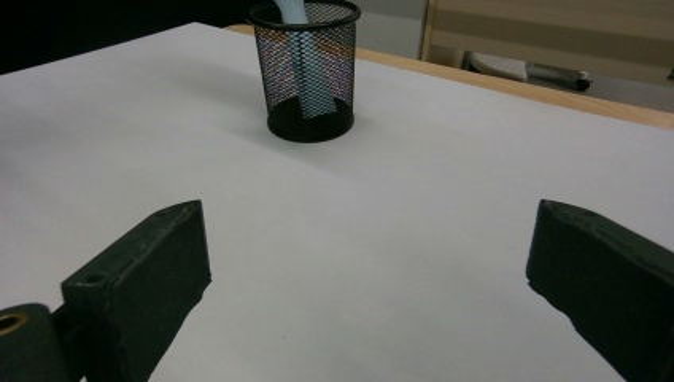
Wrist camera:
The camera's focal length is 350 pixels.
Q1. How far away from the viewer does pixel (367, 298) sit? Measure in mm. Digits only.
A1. 185

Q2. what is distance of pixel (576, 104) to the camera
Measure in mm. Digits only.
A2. 388

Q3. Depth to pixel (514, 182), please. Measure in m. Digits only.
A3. 0.258

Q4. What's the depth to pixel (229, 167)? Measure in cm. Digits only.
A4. 27.6

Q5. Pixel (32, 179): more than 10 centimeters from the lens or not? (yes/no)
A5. Yes

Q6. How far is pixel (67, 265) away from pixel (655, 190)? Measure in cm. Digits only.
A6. 39.6

